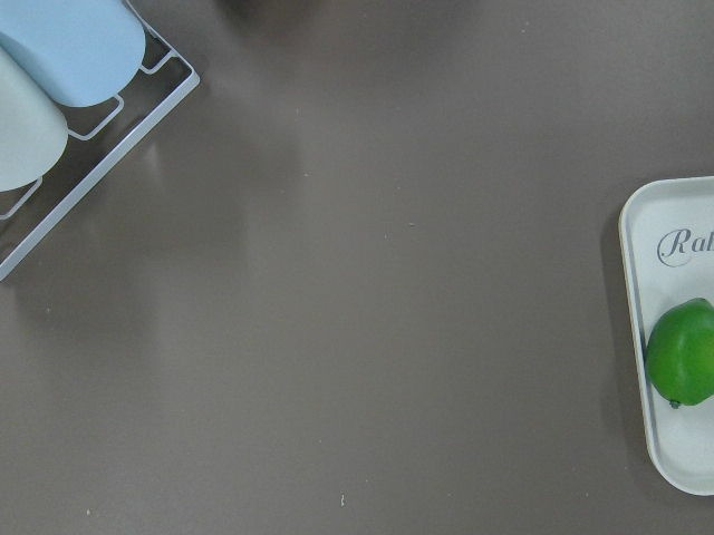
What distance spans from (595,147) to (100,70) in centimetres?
34.6

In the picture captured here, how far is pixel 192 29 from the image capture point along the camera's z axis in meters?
0.42

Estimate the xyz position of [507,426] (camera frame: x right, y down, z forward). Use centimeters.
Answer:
(10.8, 11.2, 37.4)

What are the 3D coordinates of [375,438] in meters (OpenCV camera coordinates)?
(0.013, 0.122, 0.377)

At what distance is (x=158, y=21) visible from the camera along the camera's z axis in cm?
42.3

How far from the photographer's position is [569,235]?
387mm

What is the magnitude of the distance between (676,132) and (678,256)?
0.316 feet

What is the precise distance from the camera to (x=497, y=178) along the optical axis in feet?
1.29

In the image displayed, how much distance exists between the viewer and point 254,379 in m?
0.39

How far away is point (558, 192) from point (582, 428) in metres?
0.17

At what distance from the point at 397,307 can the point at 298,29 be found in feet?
0.77

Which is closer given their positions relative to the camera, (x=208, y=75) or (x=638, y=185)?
(x=638, y=185)

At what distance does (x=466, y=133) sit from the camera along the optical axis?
400 millimetres

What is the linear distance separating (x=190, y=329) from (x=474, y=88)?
287 mm

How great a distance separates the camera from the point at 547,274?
1.261 ft

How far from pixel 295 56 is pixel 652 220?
30.1 cm

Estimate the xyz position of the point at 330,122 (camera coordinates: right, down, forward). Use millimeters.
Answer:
(-21, -116, 406)

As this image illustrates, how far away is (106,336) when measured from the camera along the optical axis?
395mm

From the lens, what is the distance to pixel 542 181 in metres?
0.39

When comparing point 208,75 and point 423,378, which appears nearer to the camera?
point 423,378
